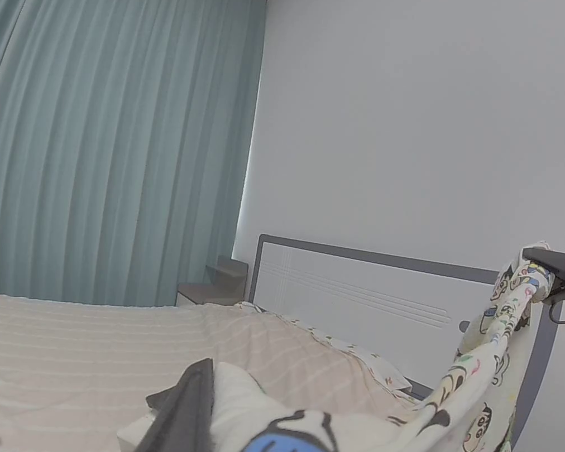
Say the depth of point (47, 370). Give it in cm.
approx. 56.6 centimeters
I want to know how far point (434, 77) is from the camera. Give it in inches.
approx. 42.6 inches
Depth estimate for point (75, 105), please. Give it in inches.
approx. 48.7 inches
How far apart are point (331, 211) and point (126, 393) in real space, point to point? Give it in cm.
approx. 114.9 centimeters
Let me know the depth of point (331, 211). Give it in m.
approx. 1.432 meters
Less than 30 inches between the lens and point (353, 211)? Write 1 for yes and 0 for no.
0
